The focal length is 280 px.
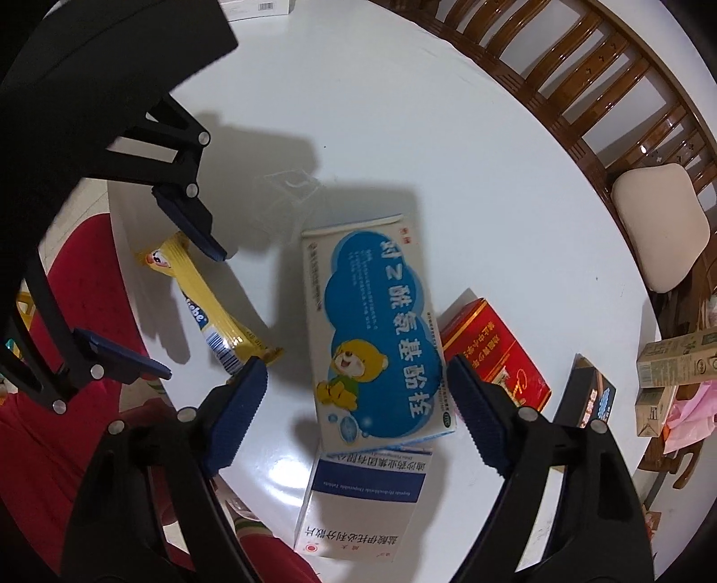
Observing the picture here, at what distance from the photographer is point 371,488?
11.5 cm

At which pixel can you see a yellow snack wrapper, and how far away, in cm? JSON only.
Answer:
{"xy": [201, 291], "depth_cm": 11.8}

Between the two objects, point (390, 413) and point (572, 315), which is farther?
point (572, 315)

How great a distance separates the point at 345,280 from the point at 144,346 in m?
0.153

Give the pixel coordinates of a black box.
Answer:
(587,394)

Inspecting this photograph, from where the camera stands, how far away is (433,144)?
0.204m

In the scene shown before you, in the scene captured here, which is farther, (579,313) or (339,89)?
(339,89)

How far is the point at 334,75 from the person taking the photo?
0.214m

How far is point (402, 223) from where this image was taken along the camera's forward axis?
0.132 metres

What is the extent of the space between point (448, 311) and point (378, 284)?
6.8 cm

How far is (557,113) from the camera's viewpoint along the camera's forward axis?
26.24 inches

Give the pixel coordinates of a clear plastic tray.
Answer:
(287, 188)

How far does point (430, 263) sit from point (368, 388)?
0.317ft

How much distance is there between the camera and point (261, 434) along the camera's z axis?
135 millimetres

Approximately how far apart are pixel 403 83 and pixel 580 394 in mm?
325

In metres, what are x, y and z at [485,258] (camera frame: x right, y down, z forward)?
(0.090, -0.021, 0.182)

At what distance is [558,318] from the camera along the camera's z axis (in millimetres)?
181

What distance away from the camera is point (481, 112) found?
0.232 metres

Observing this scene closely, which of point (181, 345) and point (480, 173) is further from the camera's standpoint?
point (480, 173)

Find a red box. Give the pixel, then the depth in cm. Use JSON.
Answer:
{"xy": [493, 350], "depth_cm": 14.1}

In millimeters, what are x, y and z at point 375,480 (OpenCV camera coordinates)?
(9, 98, 116)
